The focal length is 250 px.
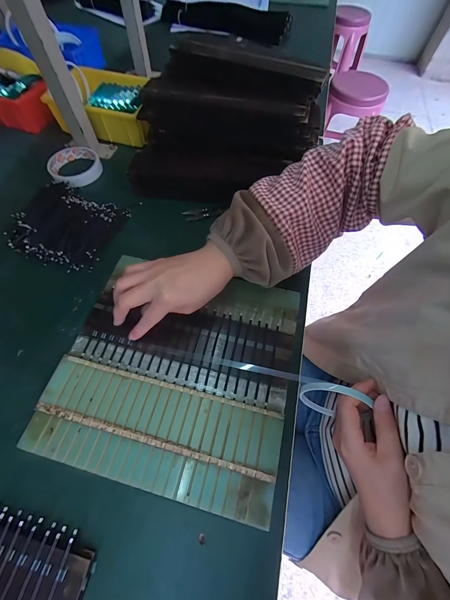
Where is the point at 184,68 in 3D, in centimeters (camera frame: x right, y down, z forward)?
(-6.8, -39.1, 42.3)

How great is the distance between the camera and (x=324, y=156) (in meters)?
0.277

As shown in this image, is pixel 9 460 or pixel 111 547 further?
pixel 9 460

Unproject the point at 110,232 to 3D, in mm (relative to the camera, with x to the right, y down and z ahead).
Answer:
(-182, -107, 401)

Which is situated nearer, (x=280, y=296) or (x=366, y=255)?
(x=280, y=296)

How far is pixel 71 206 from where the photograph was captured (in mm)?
389

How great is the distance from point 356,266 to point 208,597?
1331 millimetres

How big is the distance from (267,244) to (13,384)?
339mm

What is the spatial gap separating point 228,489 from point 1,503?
0.219 metres

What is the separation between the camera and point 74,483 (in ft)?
0.821

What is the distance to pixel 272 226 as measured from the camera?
28.1 centimetres

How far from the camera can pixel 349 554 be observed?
323 mm

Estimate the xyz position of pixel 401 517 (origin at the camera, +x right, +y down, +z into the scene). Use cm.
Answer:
(15.9, 19.7, 22.6)

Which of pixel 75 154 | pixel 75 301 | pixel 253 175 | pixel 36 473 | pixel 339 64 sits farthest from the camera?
pixel 339 64

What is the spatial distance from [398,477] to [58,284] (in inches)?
18.05

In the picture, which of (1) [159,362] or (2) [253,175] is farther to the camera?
(2) [253,175]

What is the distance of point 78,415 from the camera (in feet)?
0.901

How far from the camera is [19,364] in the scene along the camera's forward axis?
309 mm

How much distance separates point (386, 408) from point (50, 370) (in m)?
0.384

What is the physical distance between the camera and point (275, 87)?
38.9cm

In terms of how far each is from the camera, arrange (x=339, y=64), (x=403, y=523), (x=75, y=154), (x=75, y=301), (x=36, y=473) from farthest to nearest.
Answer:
(x=339, y=64) > (x=75, y=154) > (x=75, y=301) > (x=36, y=473) > (x=403, y=523)

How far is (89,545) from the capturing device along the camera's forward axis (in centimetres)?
23.0

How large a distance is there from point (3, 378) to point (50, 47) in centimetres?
45.3
